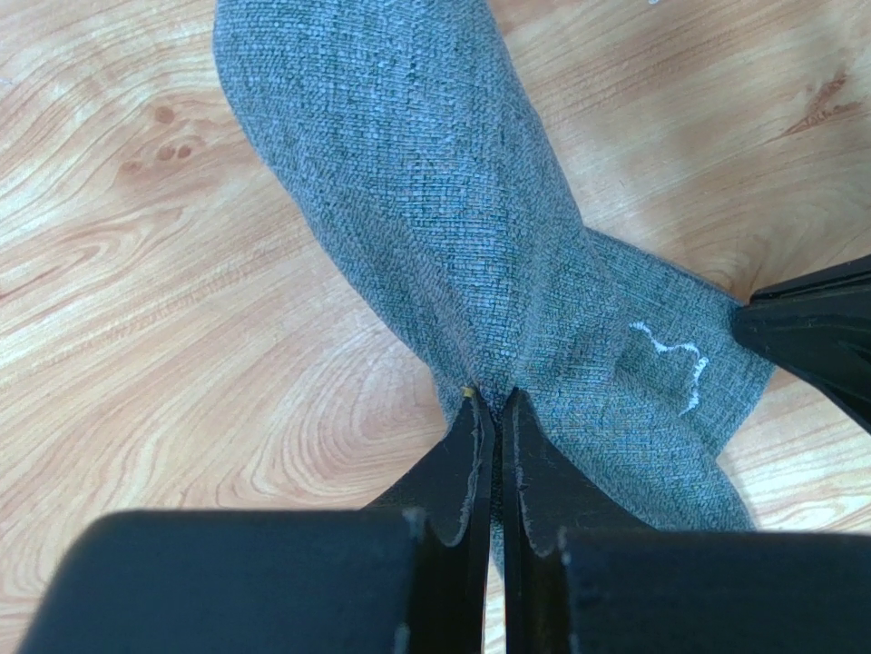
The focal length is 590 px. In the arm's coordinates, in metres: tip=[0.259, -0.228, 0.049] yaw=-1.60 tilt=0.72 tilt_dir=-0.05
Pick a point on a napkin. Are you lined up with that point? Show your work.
Napkin: at (418, 163)
Where the gripper would land if lowered straight down: (498, 371)
Gap right in the picture ≈ -0.018 m
Gap up in the picture ≈ 0.057 m
Picture right, in the arm's axes = (cos(yaw), sin(yaw)) = (cos(-1.60), sin(-1.60)) = (-0.029, -1.000)
Picture up, in the arm's axes = (-sin(yaw), cos(yaw)) = (1.000, -0.029)
Move = gap right × picture right + gap up × picture up = -0.018 × (-0.029, -1.000) + 0.057 × (1.000, -0.029) = (0.058, 0.016) m
Target = tip + move = (0.259, -0.228) + (0.058, 0.016) = (0.317, -0.212) m
Length of the move = √(0.058² + 0.016²) = 0.060 m
Lined up (within 0.02 m)? 0.060 ≥ 0.02, so no
